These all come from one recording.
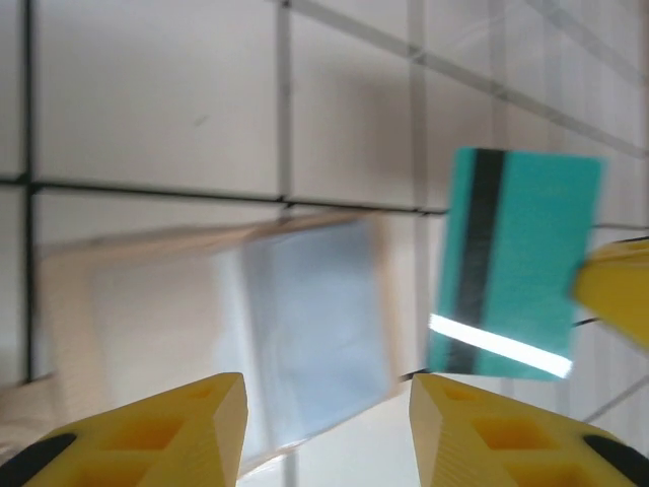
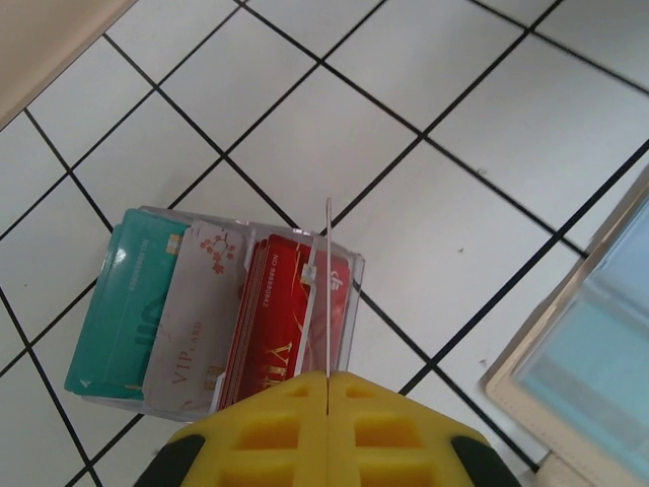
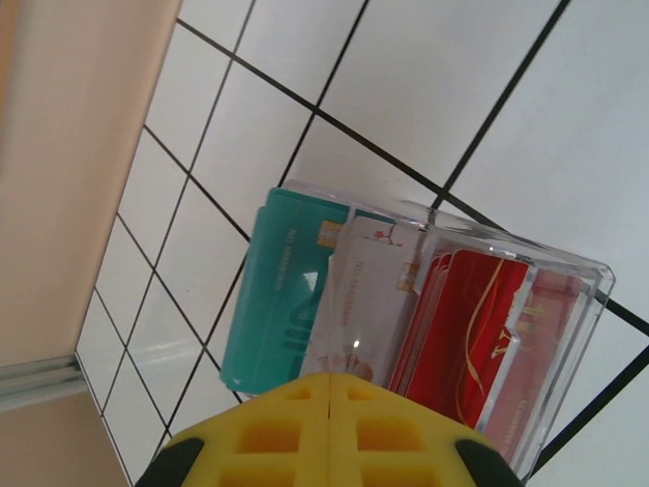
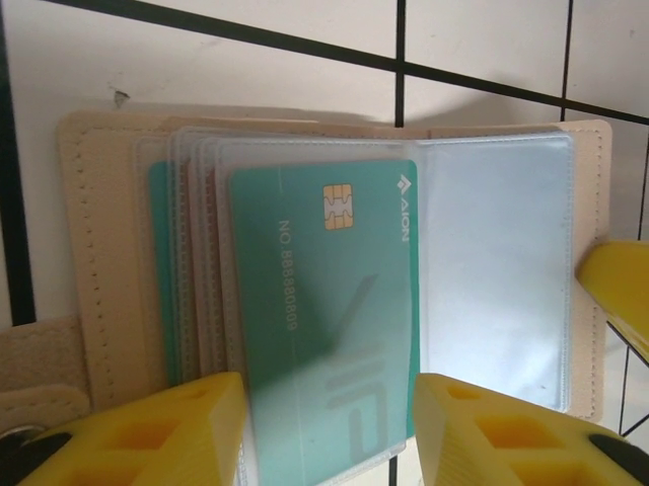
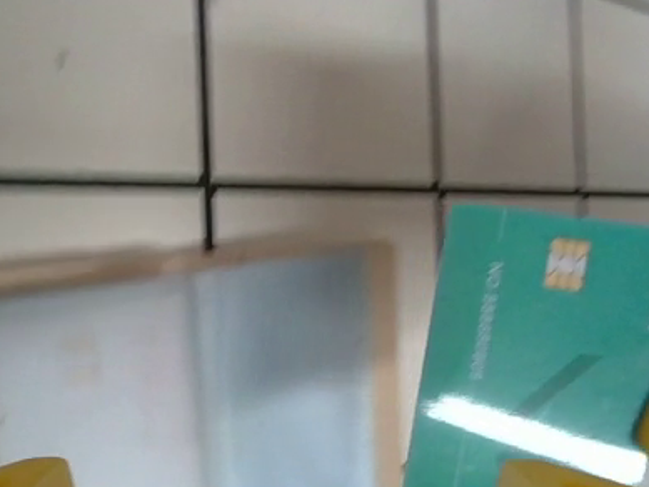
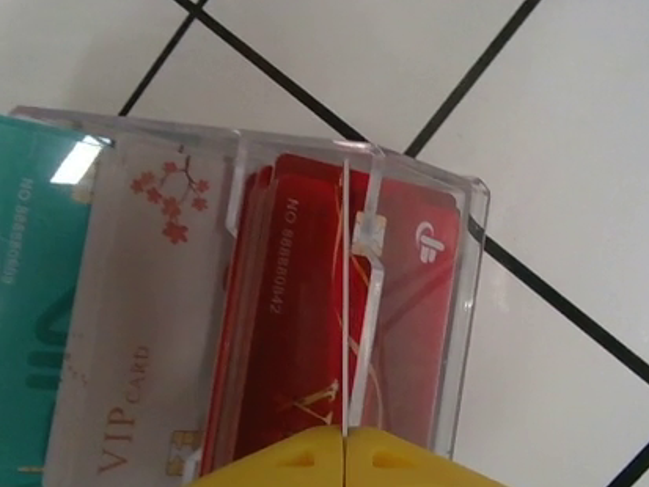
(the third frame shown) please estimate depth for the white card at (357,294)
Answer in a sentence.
By my estimate, the white card at (357,294) is 0.154 m from the camera.

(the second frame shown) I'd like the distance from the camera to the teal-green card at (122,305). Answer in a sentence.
The depth of the teal-green card at (122,305) is 0.202 m.

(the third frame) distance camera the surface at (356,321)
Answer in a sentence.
Along the camera's viewing axis, the surface at (356,321) is 0.155 m out.

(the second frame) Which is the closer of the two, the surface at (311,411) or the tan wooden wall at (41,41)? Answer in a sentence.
Between the surface at (311,411) and the tan wooden wall at (41,41), the one more in the foreground is the surface at (311,411).

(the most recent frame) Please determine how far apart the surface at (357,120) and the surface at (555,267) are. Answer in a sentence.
The vector from the surface at (357,120) to the surface at (555,267) has a length of 0.074 m.

